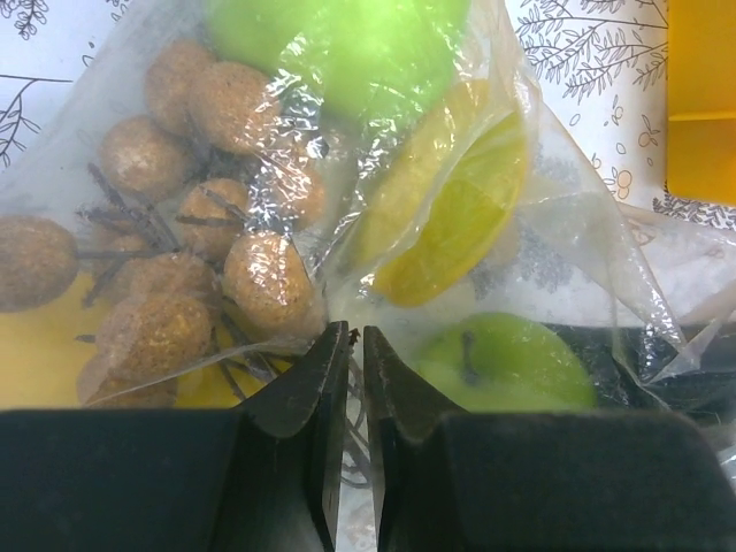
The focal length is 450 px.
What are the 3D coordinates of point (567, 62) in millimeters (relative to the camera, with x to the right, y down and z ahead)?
(103, -107, 219)

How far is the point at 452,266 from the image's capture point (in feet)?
0.593

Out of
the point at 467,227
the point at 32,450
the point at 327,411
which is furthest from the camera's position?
the point at 467,227

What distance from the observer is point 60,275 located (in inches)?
5.48

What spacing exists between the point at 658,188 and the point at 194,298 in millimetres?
269

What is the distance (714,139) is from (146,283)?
0.271 metres

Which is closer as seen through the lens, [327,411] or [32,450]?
[32,450]

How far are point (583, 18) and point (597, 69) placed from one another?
0.084ft

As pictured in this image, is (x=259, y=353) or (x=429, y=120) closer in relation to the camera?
(x=259, y=353)

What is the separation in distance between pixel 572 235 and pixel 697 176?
7.7cm

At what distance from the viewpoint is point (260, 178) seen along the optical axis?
14.1 centimetres

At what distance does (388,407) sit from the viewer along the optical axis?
0.267ft

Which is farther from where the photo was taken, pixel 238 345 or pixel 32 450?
pixel 238 345

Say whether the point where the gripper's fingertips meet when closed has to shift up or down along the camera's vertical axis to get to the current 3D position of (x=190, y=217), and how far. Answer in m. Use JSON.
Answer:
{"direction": "up", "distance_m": 0.038}

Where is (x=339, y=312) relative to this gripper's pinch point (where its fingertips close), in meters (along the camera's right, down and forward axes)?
(-0.006, -0.006, 0.018)

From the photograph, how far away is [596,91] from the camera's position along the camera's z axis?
23.0 centimetres

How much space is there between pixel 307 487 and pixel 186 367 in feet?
0.258

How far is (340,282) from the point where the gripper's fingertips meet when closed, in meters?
0.024

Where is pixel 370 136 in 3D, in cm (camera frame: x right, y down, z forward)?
(0.4, -5.0, 15.7)

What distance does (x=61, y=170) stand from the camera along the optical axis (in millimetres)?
153

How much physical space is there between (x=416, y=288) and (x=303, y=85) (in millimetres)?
85

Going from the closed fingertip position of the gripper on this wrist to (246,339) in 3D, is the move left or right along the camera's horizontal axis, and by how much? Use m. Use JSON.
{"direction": "left", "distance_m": 0.033}

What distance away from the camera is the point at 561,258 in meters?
0.245

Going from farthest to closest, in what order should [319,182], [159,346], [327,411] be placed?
1. [319,182]
2. [159,346]
3. [327,411]

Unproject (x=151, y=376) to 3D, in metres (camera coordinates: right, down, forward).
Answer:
(-0.060, 0.028, 0.130)

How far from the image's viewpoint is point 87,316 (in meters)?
0.141

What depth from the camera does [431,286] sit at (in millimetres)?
182
